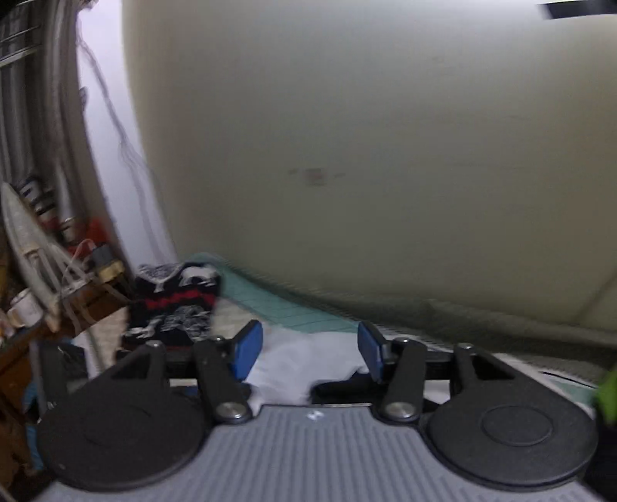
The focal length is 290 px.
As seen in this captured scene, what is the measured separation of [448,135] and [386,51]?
11.7 cm

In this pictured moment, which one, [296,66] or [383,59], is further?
[296,66]

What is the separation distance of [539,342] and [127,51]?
1092mm

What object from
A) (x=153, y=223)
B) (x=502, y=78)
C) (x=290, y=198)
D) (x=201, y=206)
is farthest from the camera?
(x=153, y=223)

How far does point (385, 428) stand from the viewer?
0.177 ft

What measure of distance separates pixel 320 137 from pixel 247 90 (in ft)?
0.50

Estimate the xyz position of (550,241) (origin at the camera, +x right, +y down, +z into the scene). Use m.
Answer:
(0.260, -0.022, 0.245)

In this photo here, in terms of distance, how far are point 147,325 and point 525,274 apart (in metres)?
0.61

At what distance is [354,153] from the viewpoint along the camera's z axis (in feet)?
1.13

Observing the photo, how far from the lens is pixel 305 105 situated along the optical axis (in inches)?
13.56

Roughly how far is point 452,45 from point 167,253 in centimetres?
86.5

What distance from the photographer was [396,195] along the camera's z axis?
1.115 ft

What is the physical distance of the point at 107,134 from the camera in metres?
0.57

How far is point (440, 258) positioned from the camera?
0.34 metres

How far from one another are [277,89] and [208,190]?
0.28 metres

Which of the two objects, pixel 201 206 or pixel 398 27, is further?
pixel 201 206

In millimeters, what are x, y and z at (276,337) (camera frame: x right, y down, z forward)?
(-68, 126, 457)

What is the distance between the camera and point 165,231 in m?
0.78

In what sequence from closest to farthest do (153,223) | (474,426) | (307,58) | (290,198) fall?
(474,426) < (307,58) < (290,198) < (153,223)

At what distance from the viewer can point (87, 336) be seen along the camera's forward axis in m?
0.52

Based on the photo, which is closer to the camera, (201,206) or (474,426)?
(474,426)

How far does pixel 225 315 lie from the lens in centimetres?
52.9

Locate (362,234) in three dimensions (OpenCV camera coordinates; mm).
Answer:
(62, -36, 397)
